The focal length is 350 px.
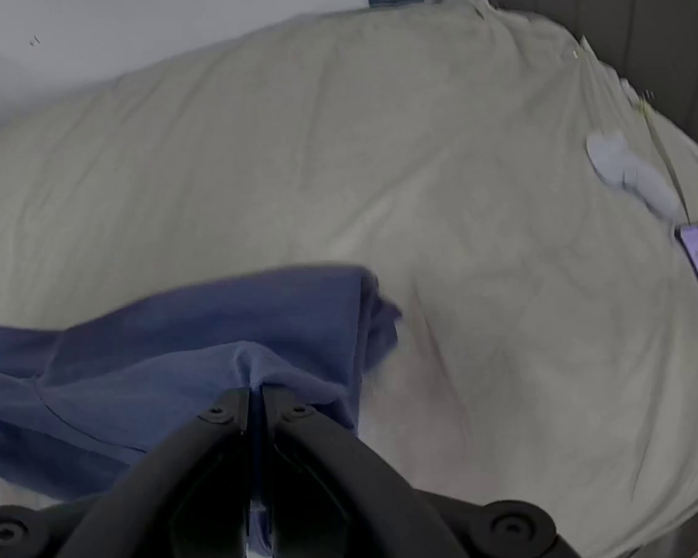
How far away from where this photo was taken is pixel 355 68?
0.513m

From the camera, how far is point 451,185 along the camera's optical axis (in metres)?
0.330

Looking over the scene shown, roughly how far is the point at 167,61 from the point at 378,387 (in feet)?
3.492

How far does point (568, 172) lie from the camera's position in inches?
12.70

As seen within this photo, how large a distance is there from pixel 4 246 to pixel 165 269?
1.136ft

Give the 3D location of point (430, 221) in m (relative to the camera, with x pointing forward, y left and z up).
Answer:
(0.310, -0.074, 0.050)

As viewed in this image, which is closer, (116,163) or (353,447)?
(353,447)

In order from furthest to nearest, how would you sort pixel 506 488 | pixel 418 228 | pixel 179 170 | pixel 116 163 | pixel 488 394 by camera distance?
pixel 116 163
pixel 179 170
pixel 418 228
pixel 488 394
pixel 506 488

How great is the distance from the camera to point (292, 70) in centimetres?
55.0

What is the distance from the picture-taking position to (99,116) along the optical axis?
0.593 meters

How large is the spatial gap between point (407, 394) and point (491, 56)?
1.792 feet

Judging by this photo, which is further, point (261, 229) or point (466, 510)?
point (261, 229)

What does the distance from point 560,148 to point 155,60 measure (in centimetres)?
120.7

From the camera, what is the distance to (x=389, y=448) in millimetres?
215

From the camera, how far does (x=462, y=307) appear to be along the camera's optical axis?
0.867 ft

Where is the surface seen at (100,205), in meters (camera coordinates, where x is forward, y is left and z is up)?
(0.382, 0.331, 0.095)

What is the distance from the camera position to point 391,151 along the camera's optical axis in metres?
0.370

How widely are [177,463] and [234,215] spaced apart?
1.029 feet

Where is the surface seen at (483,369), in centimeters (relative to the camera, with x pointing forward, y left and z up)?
(23.6, -9.6, -6.4)

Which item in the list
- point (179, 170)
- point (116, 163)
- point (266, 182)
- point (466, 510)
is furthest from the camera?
point (116, 163)

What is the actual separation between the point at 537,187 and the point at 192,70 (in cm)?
75.4

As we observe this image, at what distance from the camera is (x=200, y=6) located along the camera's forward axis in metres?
0.789

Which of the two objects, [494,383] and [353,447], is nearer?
[353,447]
